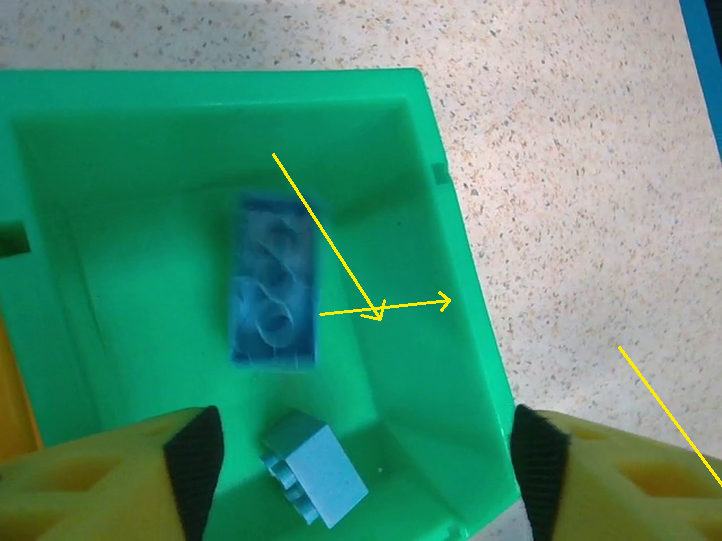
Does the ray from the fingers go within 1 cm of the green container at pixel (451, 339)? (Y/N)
N.
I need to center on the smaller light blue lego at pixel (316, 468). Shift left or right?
Left.
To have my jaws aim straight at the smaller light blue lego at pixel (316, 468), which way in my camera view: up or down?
Down.
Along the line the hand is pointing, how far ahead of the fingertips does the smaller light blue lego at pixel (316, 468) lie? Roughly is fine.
4 cm.
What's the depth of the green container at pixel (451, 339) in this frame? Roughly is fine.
15 cm.
